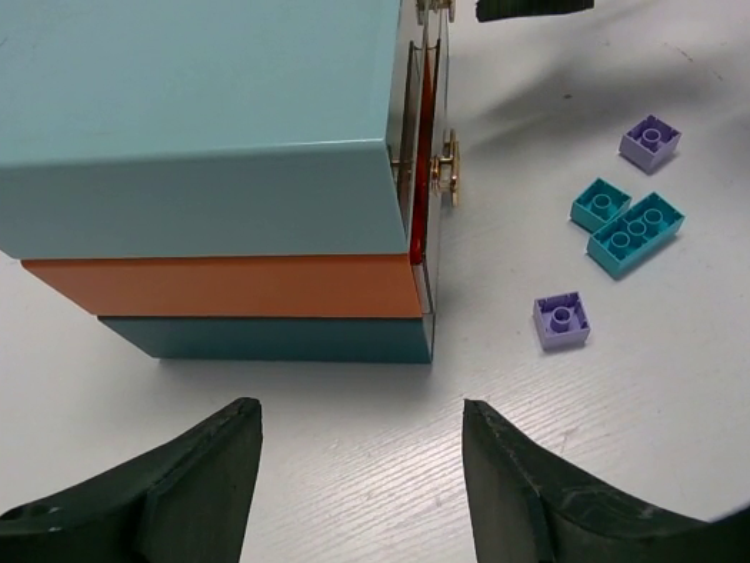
Q: If a loop walks image rows from top to bottom, which of the gold knob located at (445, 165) or the lavender lego located at (559, 317) does it hit first?
A: The gold knob
Q: Poking the lavender lego located at (559, 317) so it moves toward the image's vertical centre line: right or left side?
A: Right
Q: If a conveyor moved the gold knob sideways until it reached the gripper, would it carry the gold knob left or right in the camera image?
A: Left
Q: Suppose a pointer is wrongly resting on the gold knob instead of the teal lego located at (636, 235). To fix it, should it slide right or left in the picture?
A: Right
Q: Cropping away the half of the image without the teal lego located at (636, 235), which half would be kept, right or left?
A: Right
Q: If the photo is revealed on screen with a downward wipe, which of the gold knob or the lavender lego located at (559, 317) shows up first?
A: The gold knob
